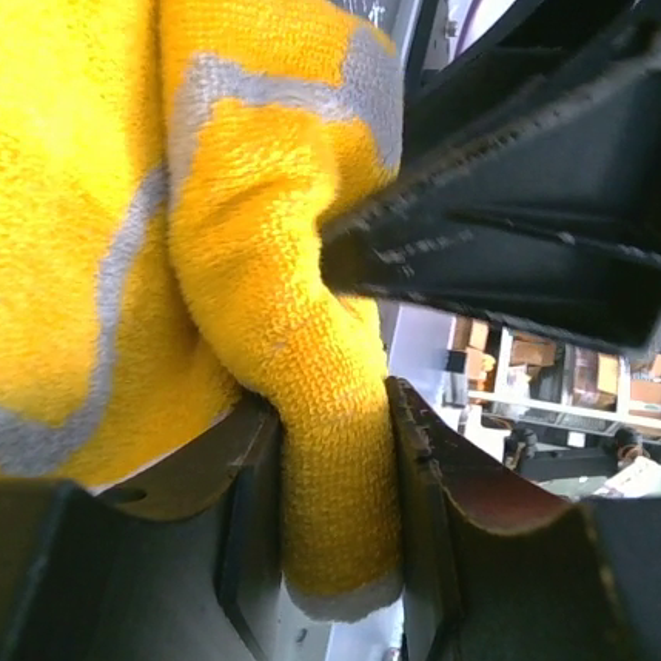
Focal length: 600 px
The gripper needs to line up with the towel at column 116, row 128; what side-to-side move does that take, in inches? Left: 1.6 inches
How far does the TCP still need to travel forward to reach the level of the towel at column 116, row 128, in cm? 1.5 centimetres
